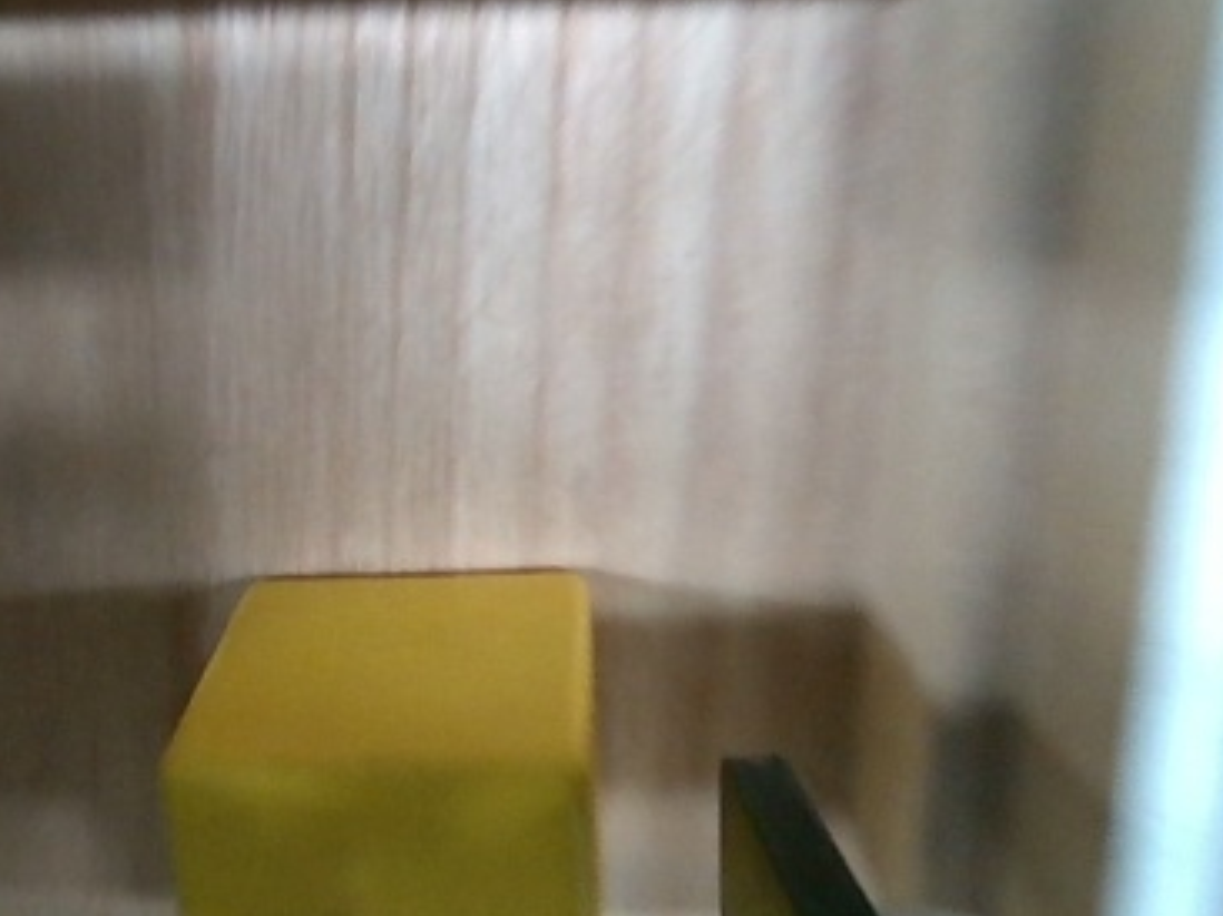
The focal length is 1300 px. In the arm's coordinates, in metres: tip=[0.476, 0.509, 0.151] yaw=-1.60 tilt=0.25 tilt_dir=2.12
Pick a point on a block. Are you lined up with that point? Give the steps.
Block: at (395, 844)
Going straight down, the gripper lands at: (340, 783)
Offset right in the image ~ 0.010 m
Offset up in the image ~ 0.000 m
Image right, in the arm's axes = (cos(yaw), sin(yaw)) = (cos(-1.60), sin(-1.60)) = (-0.029, -1.000)
Image up, in the arm's axes = (-sin(yaw), cos(yaw)) = (1.000, -0.029)
Move = offset right * image right + offset up * image up = 0.010 * (-0.029, -1.000) + 0.000 * (1.000, -0.029) = (0.000, -0.010) m
Target = tip + move = (0.476, 0.509) + (0.000, -0.010) = (0.476, 0.499) m
Length of the move = sqrt(0.000**2 + (-0.010)**2) = 0.010 m
Lined up (within 0.02 m)? 0.010 < 0.02, so yes
